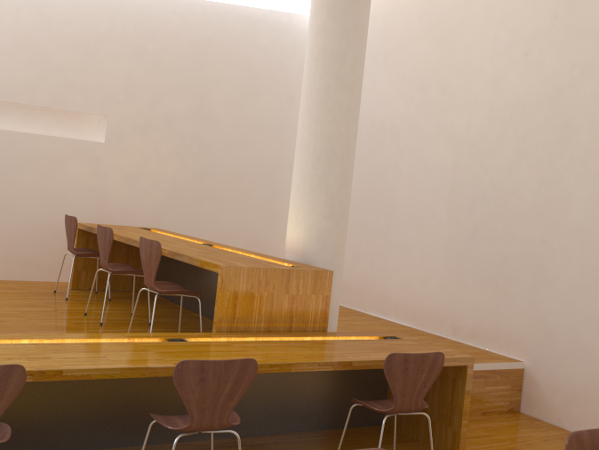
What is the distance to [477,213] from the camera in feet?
21.0

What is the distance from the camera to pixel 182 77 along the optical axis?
8202 millimetres

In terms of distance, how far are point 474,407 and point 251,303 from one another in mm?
1974

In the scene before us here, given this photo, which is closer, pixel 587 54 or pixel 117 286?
pixel 587 54

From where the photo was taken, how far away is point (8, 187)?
24.5 ft

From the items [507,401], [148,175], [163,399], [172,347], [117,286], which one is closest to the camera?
[172,347]

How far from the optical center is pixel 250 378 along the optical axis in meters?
3.53

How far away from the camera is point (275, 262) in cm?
532

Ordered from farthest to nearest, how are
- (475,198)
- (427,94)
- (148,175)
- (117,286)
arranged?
(148,175) > (117,286) > (427,94) > (475,198)

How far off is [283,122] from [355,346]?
185 inches

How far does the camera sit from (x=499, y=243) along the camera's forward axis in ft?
20.2

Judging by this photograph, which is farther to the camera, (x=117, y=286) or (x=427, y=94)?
(x=117, y=286)

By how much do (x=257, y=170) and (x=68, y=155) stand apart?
6.64 ft

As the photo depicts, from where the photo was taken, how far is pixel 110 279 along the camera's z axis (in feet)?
24.5

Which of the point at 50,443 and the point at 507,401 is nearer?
the point at 50,443

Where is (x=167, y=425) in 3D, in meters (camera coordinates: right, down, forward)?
(-0.56, 0.86, 3.48)

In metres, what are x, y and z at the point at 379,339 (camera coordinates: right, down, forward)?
(0.51, 0.72, 4.98)

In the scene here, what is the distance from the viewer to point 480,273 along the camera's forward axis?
633 cm

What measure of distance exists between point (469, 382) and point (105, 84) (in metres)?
4.91

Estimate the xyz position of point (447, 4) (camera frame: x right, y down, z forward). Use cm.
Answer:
(132, -197, 691)

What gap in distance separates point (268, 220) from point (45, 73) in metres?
2.79

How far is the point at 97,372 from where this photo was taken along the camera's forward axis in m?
3.47

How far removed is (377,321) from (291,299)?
2507mm
